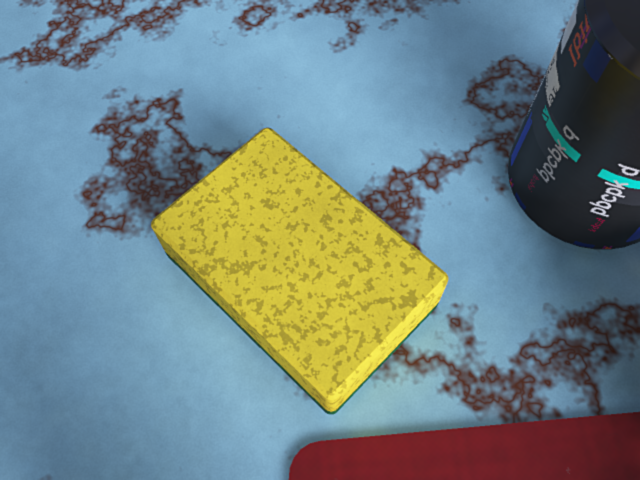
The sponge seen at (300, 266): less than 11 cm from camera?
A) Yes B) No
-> B
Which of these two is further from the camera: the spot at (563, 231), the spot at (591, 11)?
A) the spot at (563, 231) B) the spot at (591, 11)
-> A
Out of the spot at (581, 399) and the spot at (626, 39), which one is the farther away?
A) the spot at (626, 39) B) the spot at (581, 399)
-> B
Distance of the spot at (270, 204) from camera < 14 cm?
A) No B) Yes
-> A
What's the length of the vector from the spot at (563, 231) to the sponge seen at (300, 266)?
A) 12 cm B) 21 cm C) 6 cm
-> A
